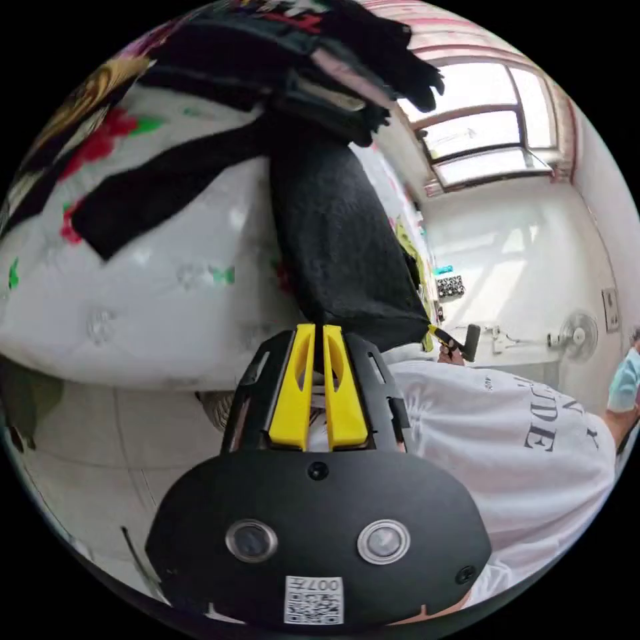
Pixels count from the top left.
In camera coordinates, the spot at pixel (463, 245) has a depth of 152 centimetres.
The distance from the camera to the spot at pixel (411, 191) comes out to 160 centimetres.
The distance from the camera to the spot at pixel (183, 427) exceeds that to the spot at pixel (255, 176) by 39 centimetres.
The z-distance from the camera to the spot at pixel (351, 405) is 7 centimetres.
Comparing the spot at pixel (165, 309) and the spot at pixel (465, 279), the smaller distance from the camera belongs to the spot at pixel (165, 309).
